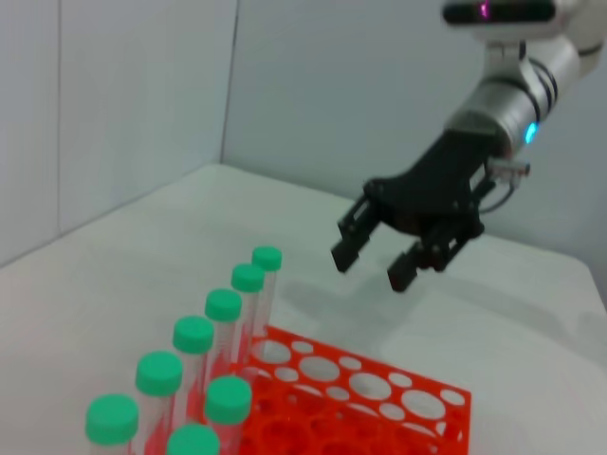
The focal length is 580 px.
Which would be the incorrect pick if the instruction was 'take the one on the left in this view', the test tube at (112, 416) or the cap at (229, 392)? Return JSON.
Answer:
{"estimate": "the cap"}
After releasing the test tube at (112, 416), which way in the camera image should the wrist move to get to the cap at (229, 392), right or left? Return JSON.
Answer:
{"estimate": "right"}
